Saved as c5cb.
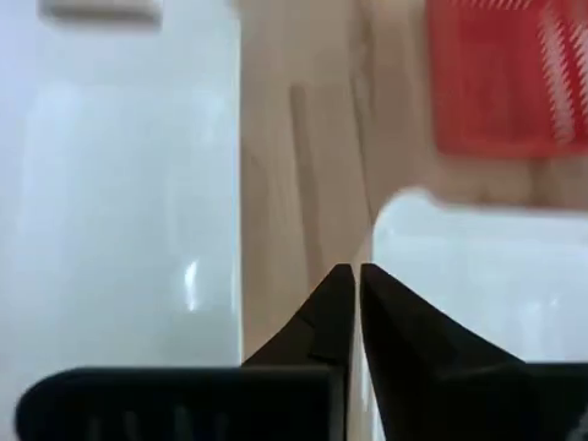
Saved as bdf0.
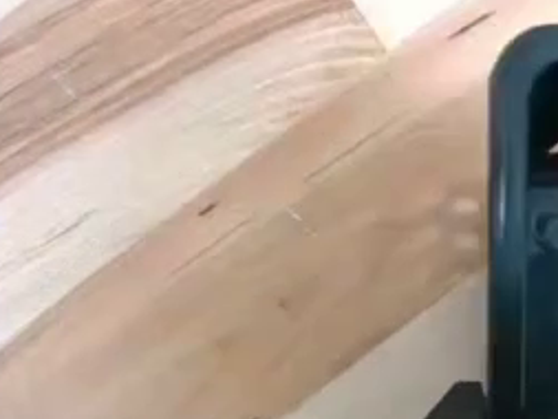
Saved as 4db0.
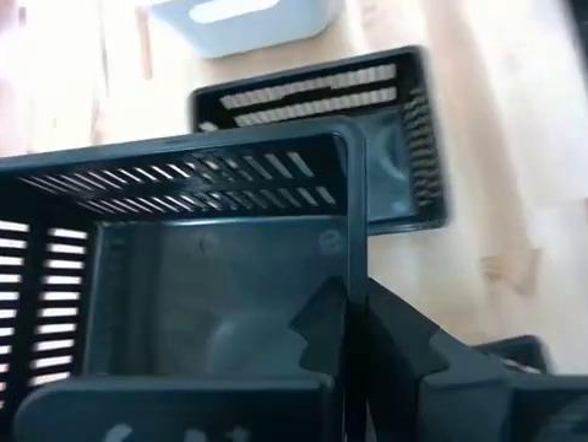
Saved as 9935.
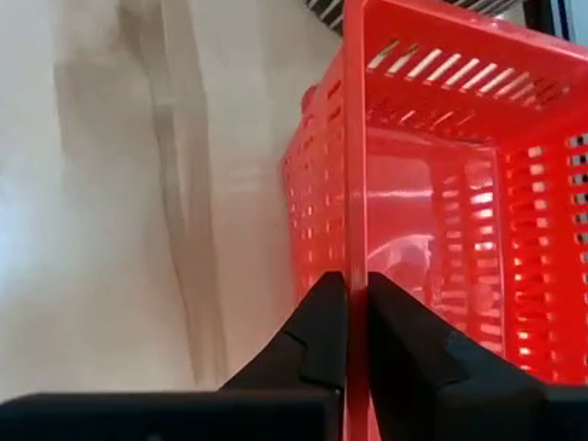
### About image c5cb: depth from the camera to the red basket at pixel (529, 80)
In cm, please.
28.1 cm

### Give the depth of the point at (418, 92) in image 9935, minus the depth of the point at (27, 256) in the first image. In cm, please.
-7.6 cm

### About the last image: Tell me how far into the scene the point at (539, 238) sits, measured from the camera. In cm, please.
17.2 cm

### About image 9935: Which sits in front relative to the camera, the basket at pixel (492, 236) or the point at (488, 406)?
The point at (488, 406)

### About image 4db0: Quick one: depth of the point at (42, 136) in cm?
38.6 cm

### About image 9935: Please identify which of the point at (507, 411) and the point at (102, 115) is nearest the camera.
The point at (507, 411)

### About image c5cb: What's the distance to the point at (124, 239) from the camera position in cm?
23.6 cm

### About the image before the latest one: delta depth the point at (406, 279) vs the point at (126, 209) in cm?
11.9 cm

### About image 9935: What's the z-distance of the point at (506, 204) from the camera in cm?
18.5 cm

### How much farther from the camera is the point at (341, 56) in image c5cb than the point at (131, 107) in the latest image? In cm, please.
8.3 cm

